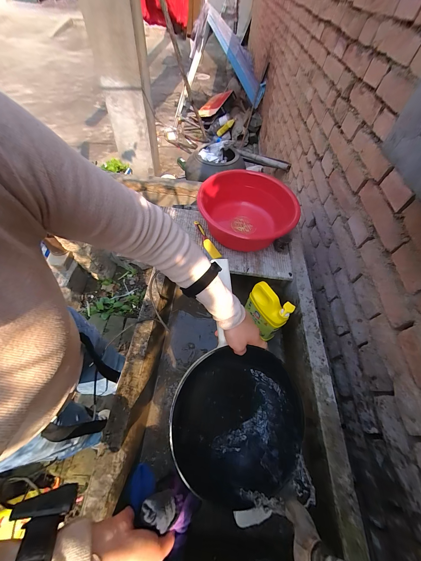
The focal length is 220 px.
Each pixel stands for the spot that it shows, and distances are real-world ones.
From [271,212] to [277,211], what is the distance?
2.6cm

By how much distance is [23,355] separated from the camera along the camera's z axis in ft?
0.62

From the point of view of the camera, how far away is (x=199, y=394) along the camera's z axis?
482mm

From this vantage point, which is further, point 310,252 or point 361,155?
point 310,252

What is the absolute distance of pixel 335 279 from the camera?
721 mm

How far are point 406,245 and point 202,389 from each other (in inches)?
21.93

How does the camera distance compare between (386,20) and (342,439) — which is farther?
(386,20)

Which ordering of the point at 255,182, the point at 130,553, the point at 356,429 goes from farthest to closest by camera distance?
the point at 255,182 → the point at 356,429 → the point at 130,553

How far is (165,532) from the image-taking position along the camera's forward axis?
0.33 meters

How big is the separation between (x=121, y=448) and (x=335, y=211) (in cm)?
92.2

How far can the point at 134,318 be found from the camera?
140.8 cm

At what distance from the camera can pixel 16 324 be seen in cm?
18.4

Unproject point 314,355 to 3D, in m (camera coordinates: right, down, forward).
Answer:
(0.278, 0.200, 0.580)

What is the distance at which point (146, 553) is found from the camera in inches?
11.47

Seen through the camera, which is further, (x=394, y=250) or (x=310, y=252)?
(x=310, y=252)

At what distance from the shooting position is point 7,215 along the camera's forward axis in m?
0.17

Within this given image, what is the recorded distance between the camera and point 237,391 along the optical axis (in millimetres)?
501

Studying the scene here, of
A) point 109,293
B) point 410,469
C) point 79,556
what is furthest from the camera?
point 109,293

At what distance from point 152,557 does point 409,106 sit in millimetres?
771

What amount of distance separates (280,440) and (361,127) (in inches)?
35.29

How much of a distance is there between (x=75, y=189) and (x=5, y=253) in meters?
0.08

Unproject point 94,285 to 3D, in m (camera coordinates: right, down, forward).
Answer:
(-0.809, 0.033, 1.508)

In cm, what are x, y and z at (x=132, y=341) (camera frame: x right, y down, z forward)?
(-20.9, 16.3, 58.5)
